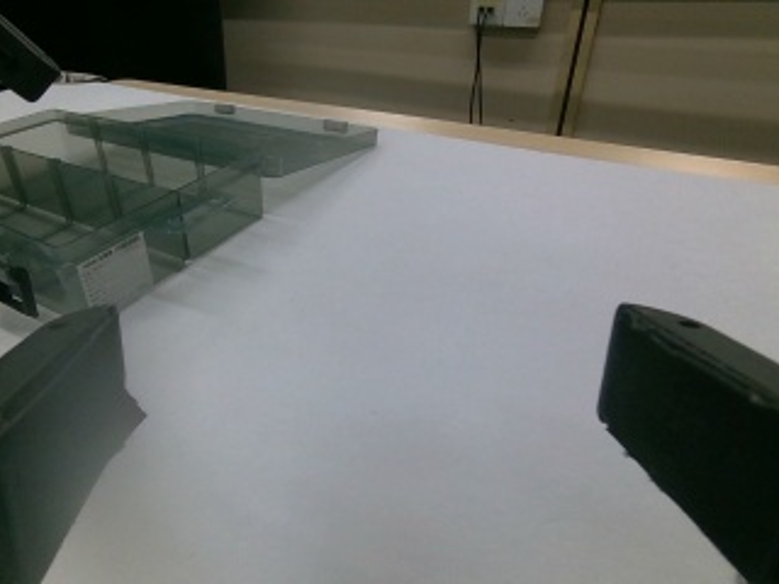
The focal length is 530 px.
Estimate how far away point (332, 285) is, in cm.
25.0
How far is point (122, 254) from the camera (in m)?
0.229
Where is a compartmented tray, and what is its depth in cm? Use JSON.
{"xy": [74, 203], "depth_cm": 30.3}
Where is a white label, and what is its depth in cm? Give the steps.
Location: (118, 281)
Edge pixels: (87, 291), (148, 261)
Size in the image = sqrt((148 - 87)^2 + (291 - 261)^2) = 68 px
Physical size ≈ 3.1 cm
Distance = focal length * physical size / size in the image = 530 * 3.1 / 68 = 24.2 cm
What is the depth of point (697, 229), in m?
0.276
